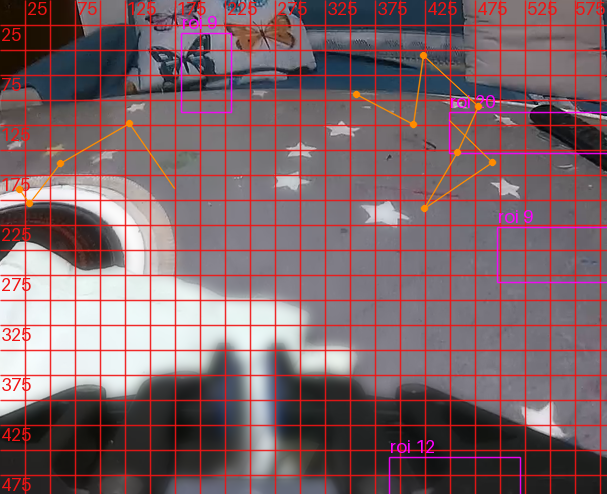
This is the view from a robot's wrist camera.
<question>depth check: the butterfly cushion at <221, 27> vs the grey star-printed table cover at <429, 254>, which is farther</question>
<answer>The butterfly cushion</answer>
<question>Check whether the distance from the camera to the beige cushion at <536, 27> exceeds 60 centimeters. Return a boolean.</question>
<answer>True</answer>
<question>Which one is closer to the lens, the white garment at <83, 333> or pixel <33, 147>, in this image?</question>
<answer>The white garment at <83, 333></answer>
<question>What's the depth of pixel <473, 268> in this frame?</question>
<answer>Roughly 23.3 centimeters</answer>
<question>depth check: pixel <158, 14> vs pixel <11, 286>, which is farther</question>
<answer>Pixel <158, 14></answer>
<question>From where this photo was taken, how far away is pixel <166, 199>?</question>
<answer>Roughly 29.9 centimeters</answer>
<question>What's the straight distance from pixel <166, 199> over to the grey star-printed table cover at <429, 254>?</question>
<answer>Roughly 17.9 centimeters</answer>
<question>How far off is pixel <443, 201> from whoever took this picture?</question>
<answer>Roughly 28.3 centimeters</answer>
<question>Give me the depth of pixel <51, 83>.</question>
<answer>Roughly 125.5 centimeters</answer>
